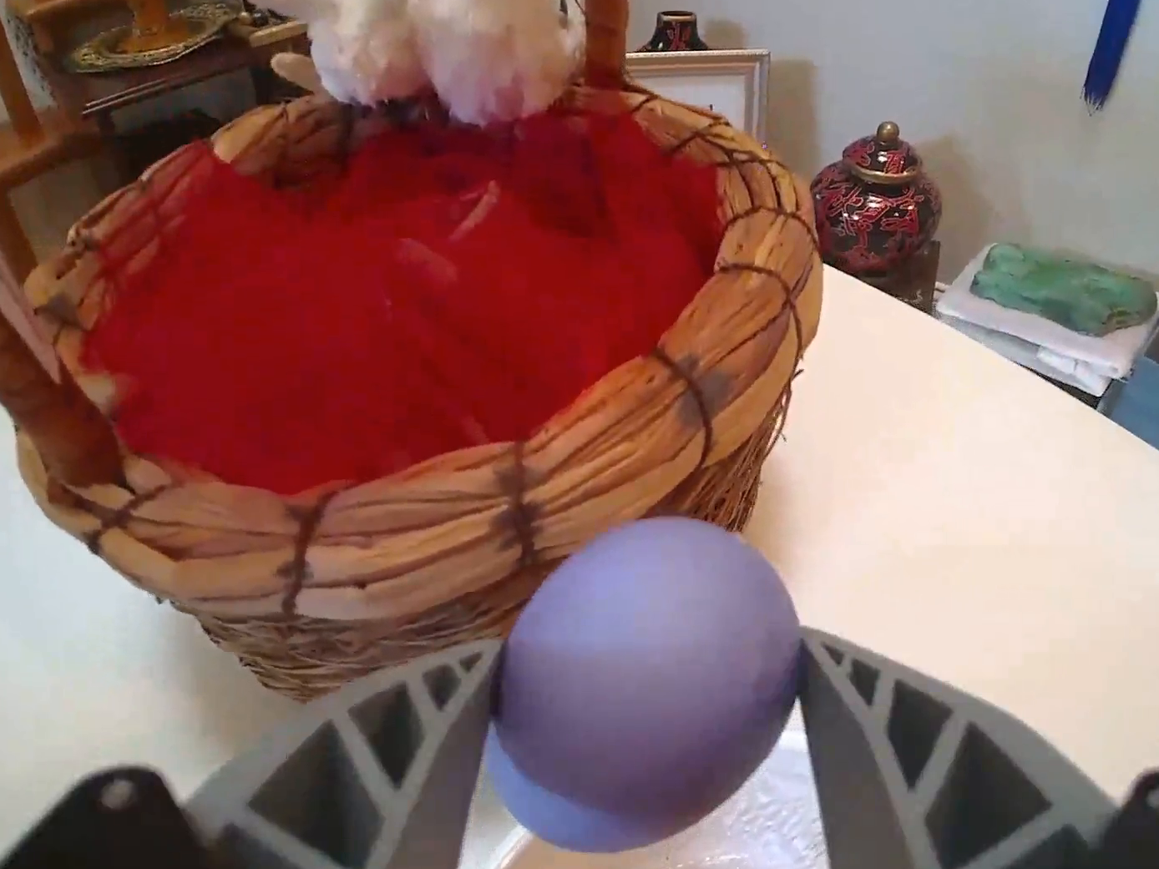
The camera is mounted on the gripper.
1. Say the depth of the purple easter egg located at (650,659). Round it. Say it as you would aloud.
ten centimetres
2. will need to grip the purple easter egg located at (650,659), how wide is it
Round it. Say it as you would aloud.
four centimetres
